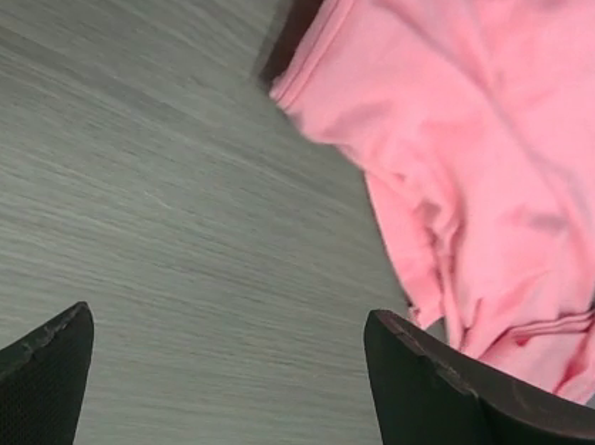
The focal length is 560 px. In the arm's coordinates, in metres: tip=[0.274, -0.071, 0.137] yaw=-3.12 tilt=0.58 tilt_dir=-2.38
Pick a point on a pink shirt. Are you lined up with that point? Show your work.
Pink shirt: at (467, 53)
Where the gripper would land: (117, 172)
Offset right in the picture ≈ 0.181 m
Offset up in the picture ≈ 0.040 m
Picture right, in the arm's axes = (cos(yaw), sin(yaw)) = (cos(-3.12), sin(-3.12)) = (-1.000, -0.022)
Picture up, in the arm's axes = (-sin(yaw), cos(yaw)) = (0.022, -1.000)
Move = offset right × picture right + offset up × picture up = 0.181 × (-1.000, -0.022) + 0.040 × (0.022, -1.000) = (-0.180, -0.044) m
Goal = tip + move = (0.274, -0.071) + (-0.180, -0.044) = (0.094, -0.115) m
Distance to move = √((-0.180)² + (-0.044)²) = 0.185 m
Lined up (within 0.02 m)? 0.185 ≥ 0.02, so no
